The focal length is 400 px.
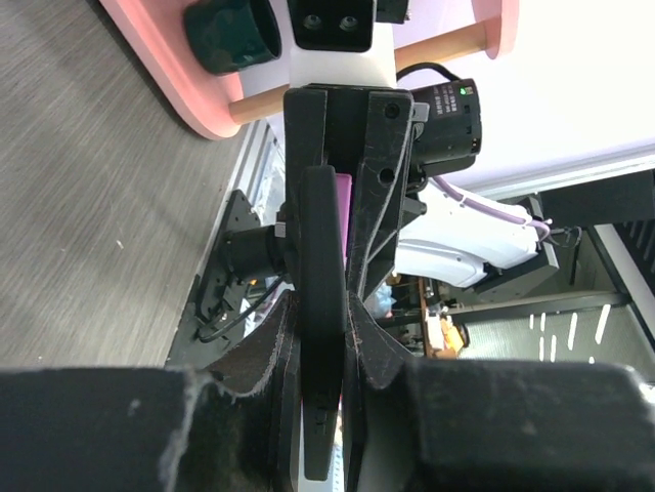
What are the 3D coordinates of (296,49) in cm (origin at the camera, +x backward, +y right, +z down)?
(-22.0, -1.8, -10.9)

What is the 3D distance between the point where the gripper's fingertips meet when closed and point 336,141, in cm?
10.2

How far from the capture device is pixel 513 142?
2.324 feet

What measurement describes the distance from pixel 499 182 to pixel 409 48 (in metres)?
0.406

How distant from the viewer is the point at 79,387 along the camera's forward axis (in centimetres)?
3.3

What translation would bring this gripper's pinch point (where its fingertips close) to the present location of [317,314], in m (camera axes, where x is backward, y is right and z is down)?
(0.046, 0.001, -0.001)

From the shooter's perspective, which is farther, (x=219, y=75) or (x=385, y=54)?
(x=219, y=75)

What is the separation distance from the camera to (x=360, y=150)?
21.7cm

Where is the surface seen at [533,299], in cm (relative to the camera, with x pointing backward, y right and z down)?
(-423.7, 217.7, 54.7)

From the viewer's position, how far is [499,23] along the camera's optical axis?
0.369 m

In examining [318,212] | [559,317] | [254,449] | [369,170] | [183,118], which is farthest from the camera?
[559,317]

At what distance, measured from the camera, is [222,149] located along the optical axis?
543 mm

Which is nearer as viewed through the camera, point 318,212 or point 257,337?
point 257,337

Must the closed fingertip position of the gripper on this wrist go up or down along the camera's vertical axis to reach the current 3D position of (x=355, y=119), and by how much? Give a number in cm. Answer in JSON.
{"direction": "up", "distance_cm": 8.6}

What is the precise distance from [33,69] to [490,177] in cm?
72.3

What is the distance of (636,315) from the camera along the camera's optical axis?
3995mm

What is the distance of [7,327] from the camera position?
24.4cm

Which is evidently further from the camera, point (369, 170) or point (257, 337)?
point (369, 170)

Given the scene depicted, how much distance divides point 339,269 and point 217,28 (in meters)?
0.430

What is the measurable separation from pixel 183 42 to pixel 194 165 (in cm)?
13.4

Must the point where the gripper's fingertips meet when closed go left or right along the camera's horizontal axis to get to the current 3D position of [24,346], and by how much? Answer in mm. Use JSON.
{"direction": "left", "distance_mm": 189}

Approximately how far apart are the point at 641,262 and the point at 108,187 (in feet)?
16.125

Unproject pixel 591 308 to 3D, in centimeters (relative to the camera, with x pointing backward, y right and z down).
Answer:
(-406.7, 268.3, 61.1)

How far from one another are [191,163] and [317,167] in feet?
1.234

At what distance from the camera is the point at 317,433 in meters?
0.124

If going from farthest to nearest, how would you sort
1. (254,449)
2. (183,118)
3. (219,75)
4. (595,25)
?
(595,25), (219,75), (183,118), (254,449)

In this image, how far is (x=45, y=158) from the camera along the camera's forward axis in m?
0.289
